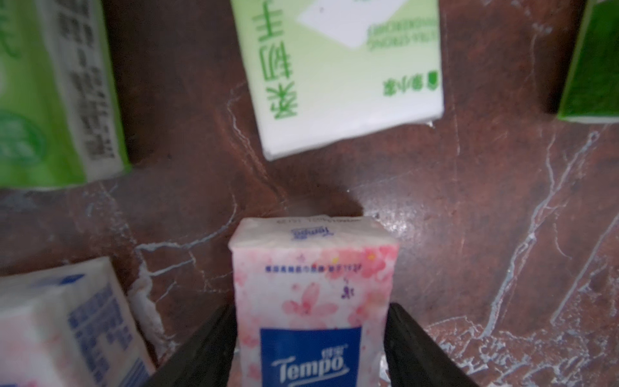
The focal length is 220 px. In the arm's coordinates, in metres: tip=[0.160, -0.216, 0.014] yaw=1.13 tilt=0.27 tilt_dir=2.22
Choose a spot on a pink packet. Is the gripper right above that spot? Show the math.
Pink packet: pixel (314, 284)
Spot straight below the gripper: (308, 314)
Gap right in the image ≈ -0.001 m
Gap up in the image ≈ 0.030 m
Image right, in the arm's axes = (cos(yaw), sin(yaw)) = (cos(1.13), sin(1.13)) = (0.427, 0.904)
Image up, in the arm's axes = (-sin(yaw), cos(yaw)) = (-0.904, 0.427)
Move = gap right × image right + gap up × image up = -0.001 × (0.427, 0.904) + 0.030 × (-0.904, 0.427) = (-0.028, 0.012) m
Goal = tip + move = (0.160, -0.216) + (-0.028, 0.012) = (0.132, -0.204) m
Distance to move = √((-0.028)² + 0.012²) = 0.030 m
Lined up (within 0.02 m)? 0.030 ≥ 0.02, so no
